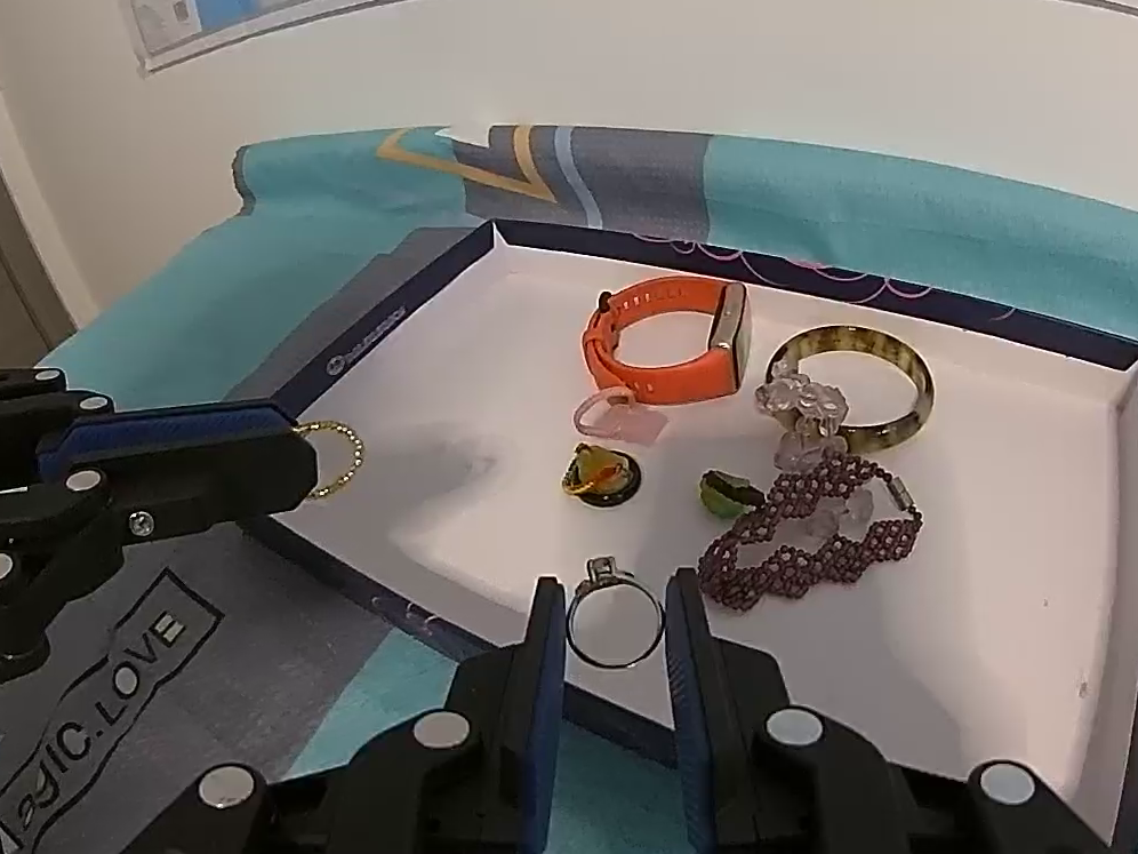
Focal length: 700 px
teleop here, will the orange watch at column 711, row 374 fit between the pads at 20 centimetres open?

yes

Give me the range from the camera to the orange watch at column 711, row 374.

9.5 inches

